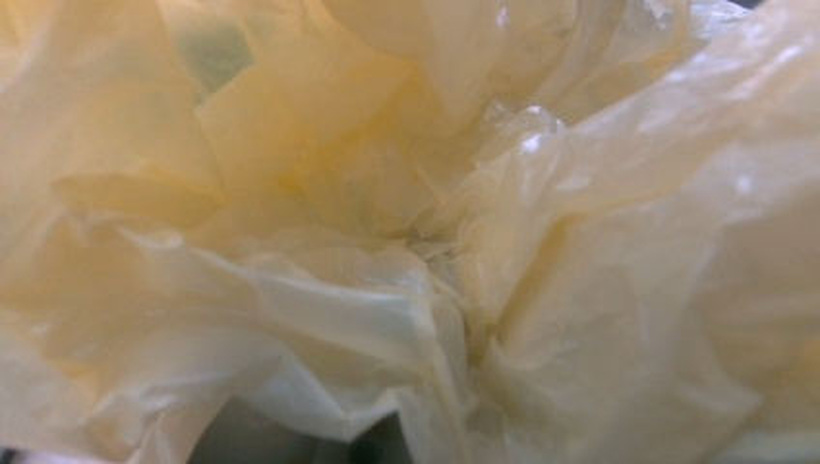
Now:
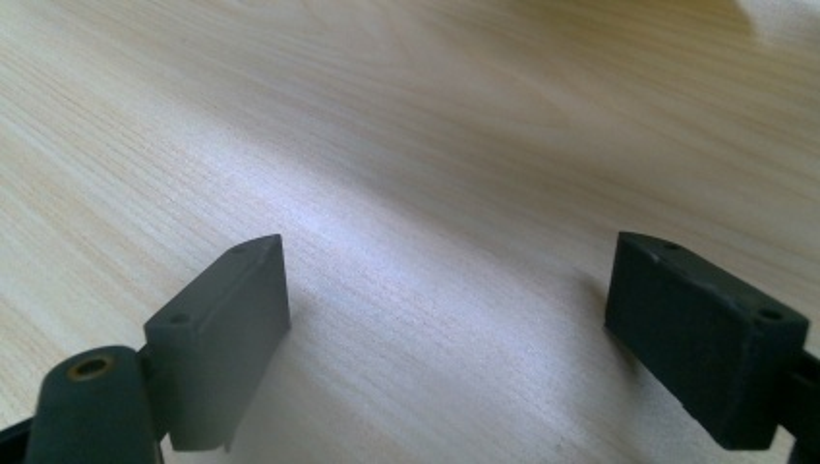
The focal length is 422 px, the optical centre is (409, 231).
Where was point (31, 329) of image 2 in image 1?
out of view
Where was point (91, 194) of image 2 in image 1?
out of view
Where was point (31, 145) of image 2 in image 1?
out of view
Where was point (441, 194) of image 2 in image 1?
out of view
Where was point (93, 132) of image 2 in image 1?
out of view
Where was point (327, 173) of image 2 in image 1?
out of view
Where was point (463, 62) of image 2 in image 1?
out of view
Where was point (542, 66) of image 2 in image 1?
out of view
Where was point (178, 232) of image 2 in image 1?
out of view
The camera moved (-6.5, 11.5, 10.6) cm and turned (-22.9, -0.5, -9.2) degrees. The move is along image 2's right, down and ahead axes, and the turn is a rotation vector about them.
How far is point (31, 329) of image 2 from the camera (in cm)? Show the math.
Same point in image 1: out of view, so can't triangulate
Depth by eye ≈ 10.2 cm
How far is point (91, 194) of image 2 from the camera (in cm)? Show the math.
Same point in image 1: out of view, so can't triangulate
Depth by eye ≈ 12.1 cm
